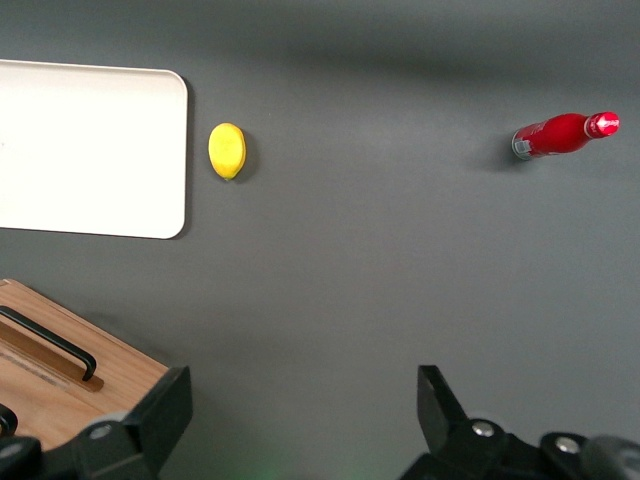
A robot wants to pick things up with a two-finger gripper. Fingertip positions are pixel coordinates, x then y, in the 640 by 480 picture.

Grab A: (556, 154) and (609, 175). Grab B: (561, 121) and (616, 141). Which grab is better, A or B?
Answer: B

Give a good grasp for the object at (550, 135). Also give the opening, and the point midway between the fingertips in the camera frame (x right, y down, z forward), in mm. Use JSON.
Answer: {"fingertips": [[580, 109], [587, 150]], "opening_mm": 49, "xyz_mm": [310, -133, 458]}

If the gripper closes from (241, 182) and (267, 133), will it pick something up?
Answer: No

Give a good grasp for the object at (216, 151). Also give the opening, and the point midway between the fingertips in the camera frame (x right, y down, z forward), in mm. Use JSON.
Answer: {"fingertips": [[205, 149], [256, 150]], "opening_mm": 83, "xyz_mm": [-150, -145, 618]}

